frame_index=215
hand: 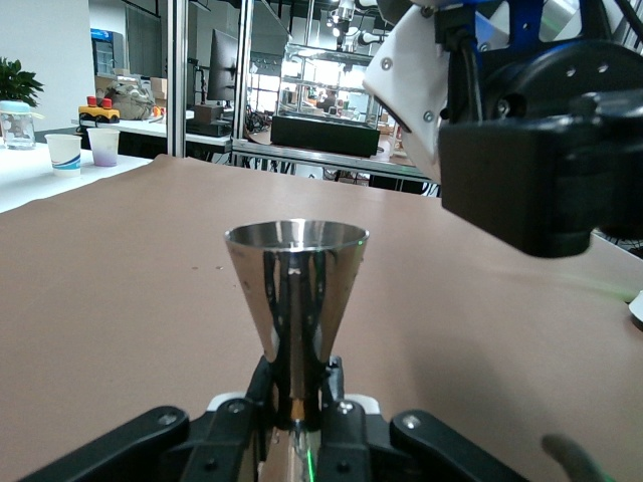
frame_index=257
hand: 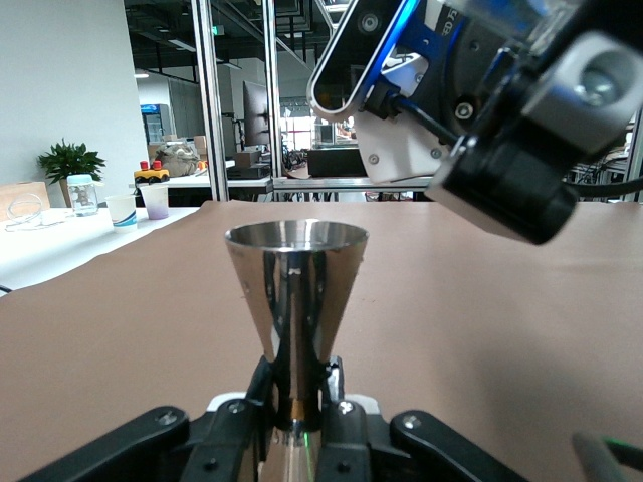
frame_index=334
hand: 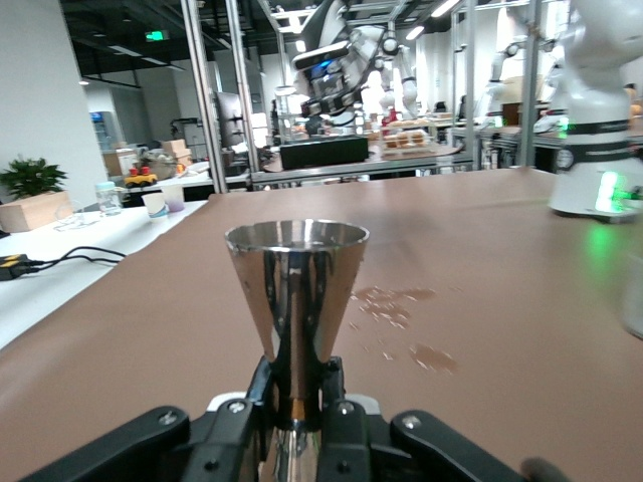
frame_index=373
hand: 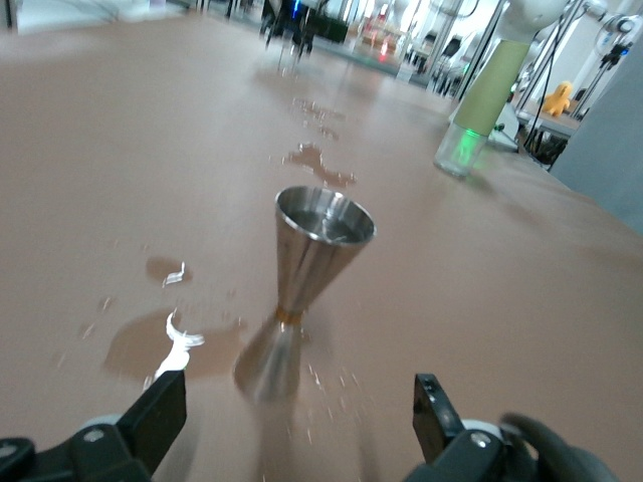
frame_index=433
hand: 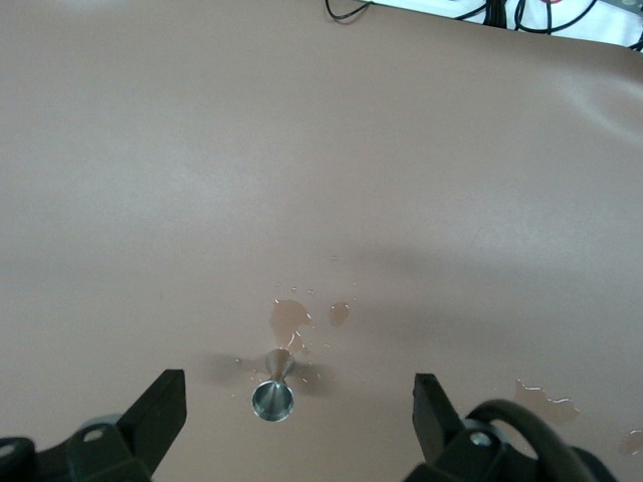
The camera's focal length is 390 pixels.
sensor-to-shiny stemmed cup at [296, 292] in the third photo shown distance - 5 in
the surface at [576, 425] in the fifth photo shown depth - 23 in
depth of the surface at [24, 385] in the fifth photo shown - 21 in
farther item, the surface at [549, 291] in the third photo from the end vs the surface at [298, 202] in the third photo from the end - The surface at [298, 202] in the third photo from the end
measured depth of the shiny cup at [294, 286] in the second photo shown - 4 in
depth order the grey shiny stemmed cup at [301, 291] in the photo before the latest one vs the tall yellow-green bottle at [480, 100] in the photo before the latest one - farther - The tall yellow-green bottle
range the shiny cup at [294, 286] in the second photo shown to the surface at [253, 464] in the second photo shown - 2 in
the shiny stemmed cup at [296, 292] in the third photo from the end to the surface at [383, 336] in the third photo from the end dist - 14 in
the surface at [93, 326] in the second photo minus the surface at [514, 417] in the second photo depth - 6 in
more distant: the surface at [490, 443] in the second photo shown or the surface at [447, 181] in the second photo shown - The surface at [490, 443] in the second photo shown
